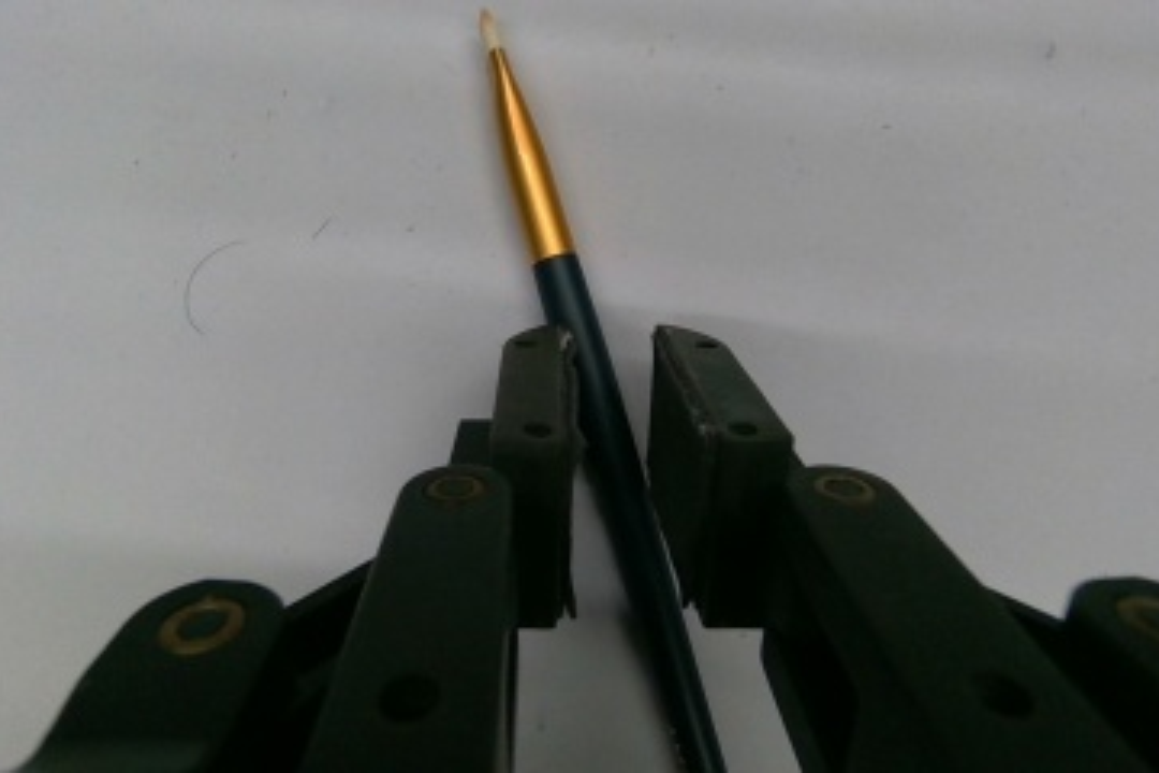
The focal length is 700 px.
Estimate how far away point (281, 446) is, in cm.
11.1
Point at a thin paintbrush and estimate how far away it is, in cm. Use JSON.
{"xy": [613, 455], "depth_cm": 9.8}
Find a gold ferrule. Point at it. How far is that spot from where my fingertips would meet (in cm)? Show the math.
Where the fingertips would meet: at (623, 433), depth ≈ 11.4 cm
Gold ferrule: at (523, 149), depth ≈ 11.4 cm
Forward = object depth - fingertip depth = 11.4 - 11.4 = 0.0 cm
Right of the fingertips ≈ -1.6 cm
Down from the fingertips ≈ -4.6 cm
Distance = √(forward² + right² + down²) = √(0.0² + (-1.6)² + (-4.6)²) = 4.9 cm
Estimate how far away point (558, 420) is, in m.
0.078
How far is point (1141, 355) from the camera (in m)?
0.115
